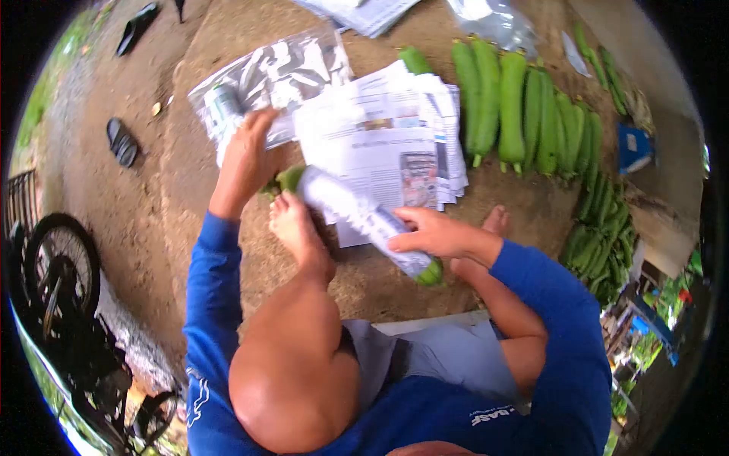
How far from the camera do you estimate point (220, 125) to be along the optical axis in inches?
15.11

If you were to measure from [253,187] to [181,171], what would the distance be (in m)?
0.38

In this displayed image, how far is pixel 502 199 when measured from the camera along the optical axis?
2.007 ft

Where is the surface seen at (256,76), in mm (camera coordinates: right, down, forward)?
(-246, -354, 403)

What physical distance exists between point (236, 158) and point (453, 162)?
16.98 inches

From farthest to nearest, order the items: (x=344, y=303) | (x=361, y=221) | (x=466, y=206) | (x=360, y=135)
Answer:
1. (x=344, y=303)
2. (x=466, y=206)
3. (x=360, y=135)
4. (x=361, y=221)

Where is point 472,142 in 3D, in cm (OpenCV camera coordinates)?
(25.0, -20.8, 47.0)

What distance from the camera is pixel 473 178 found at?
587 millimetres

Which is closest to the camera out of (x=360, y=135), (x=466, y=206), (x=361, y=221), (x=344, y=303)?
(x=361, y=221)

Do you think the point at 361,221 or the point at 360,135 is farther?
the point at 360,135

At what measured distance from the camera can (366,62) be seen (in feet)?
1.39

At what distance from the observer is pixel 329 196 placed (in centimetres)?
36.2

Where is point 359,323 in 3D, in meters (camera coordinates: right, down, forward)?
(-0.008, 0.144, 0.353)

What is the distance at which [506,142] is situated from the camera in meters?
0.42

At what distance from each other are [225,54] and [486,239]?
698 mm

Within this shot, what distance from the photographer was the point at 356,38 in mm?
405

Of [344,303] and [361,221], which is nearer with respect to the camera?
[361,221]

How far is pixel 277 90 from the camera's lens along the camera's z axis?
0.42 m

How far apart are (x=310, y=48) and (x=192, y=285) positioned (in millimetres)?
522

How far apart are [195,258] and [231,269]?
2.40 inches

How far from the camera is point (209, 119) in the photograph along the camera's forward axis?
0.39m

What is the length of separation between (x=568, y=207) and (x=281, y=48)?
104.2 centimetres
